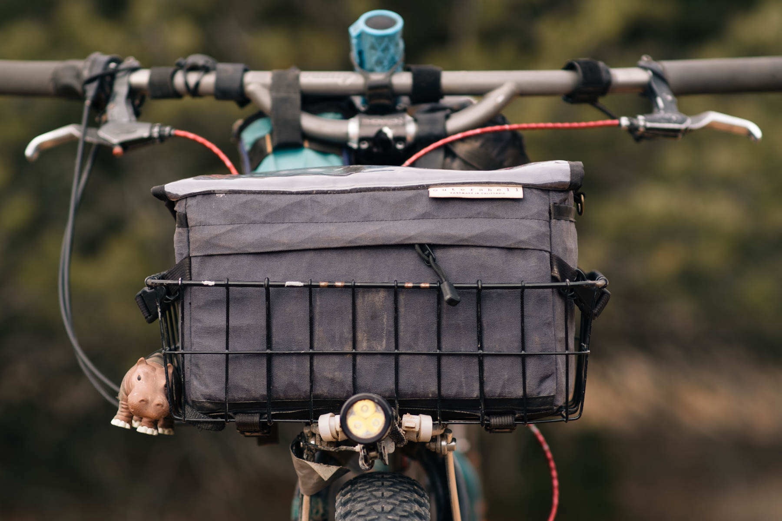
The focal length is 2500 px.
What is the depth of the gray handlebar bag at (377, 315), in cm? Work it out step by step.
Edge pixels: (158, 302), (585, 291)
Real size ≈ 34.0 cm
Apparent size = √((585 − 158)² + (302 − 291)²) = 427 px
Distance = focal length × real size ÷ apparent size = 2500 × 34.0 ÷ 427 = 199.1 cm
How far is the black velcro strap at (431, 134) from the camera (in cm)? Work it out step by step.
Edge pixels: (433, 104), (426, 168)
Real size ≈ 5.7 cm
Apparent size = √((433 − 426)² + (168 − 104)²) = 64 px
Distance = focal length × real size ÷ apparent size = 2500 × 5.7 ÷ 64 = 222.7 cm
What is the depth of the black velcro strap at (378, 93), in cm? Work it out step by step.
Edge pixels: (379, 73), (379, 114)
Real size ≈ 3.7 cm
Apparent size = 114 − 73 = 41 px
Distance = focal length × real size ÷ apparent size = 2500 × 3.7 ÷ 41 = 225.6 cm
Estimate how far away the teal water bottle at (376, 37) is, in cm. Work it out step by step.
Edge pixels: (376, 9), (376, 72)
Real size ≈ 5.6 cm
Apparent size = 72 − 9 = 63 px
Distance = focal length × real size ÷ apparent size = 2500 × 5.6 ÷ 63 = 222.2 cm
